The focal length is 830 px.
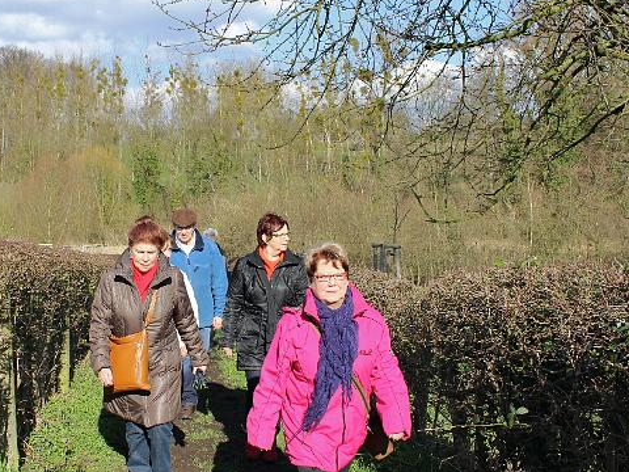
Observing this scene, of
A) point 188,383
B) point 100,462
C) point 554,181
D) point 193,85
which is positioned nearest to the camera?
point 100,462

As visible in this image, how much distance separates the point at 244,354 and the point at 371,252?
12645mm

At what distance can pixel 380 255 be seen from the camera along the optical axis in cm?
1636

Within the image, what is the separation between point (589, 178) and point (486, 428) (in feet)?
43.2

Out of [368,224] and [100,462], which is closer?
[100,462]

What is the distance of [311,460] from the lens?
425 cm

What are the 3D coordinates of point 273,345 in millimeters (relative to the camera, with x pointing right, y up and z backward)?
(-221, -584, -4428)

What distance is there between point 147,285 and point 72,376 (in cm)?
479

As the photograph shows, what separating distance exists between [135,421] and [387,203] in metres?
14.6

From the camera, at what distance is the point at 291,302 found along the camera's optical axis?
22.7 feet

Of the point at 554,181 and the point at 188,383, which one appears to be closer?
the point at 188,383

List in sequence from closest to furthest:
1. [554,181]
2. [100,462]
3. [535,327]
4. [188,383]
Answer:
[535,327], [100,462], [188,383], [554,181]

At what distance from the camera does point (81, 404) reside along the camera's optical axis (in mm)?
8105

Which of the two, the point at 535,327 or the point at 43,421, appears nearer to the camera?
the point at 535,327

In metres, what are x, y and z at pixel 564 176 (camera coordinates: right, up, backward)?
(5.04, 1.21, -17.46)

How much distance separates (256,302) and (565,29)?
128 inches

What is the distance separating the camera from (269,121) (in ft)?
97.0

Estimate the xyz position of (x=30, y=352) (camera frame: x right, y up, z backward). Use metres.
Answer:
(-2.42, -0.99, -6.90)

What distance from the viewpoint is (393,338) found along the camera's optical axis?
704 cm

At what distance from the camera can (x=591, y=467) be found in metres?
3.75

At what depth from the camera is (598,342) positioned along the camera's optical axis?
12.0 ft

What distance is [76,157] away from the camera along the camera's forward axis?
35.8m

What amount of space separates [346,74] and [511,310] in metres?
3.86
